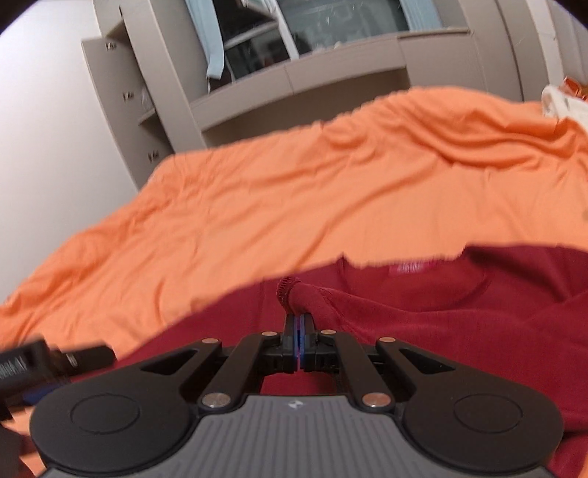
- distance camera the point at (358, 145)
In cm, please.
- Estimated at 62.4cm.
- For this image, determine the depth of the point at (203, 187). In cm, please.
- About 94.7cm.
- Which is further into the scene, the point at (196, 150) or the point at (161, 262)?
- Probably the point at (196, 150).
- Tell me the distance from the camera to the point at (379, 47). In cm, please.
- I'd estimate 109.8cm.
- Pick the farther one: the point at (369, 232) or the point at (328, 194).
- The point at (328, 194) is the farther one.
